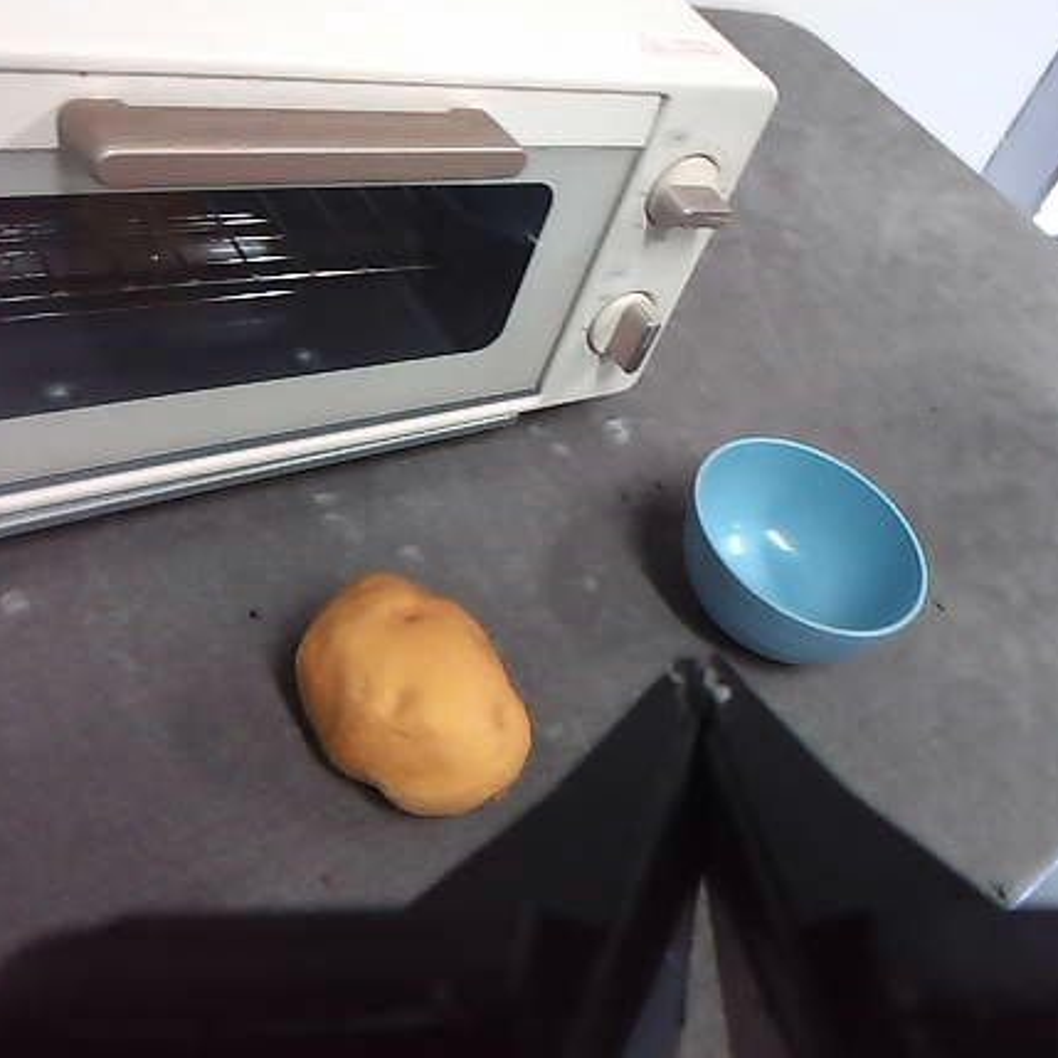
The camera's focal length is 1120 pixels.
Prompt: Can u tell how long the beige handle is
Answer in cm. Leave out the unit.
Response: 13.0

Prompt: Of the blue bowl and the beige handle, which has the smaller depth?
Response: beige handle

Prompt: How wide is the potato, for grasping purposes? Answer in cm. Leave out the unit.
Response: 6.4

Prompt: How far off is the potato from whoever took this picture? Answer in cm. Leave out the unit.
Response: 37.1

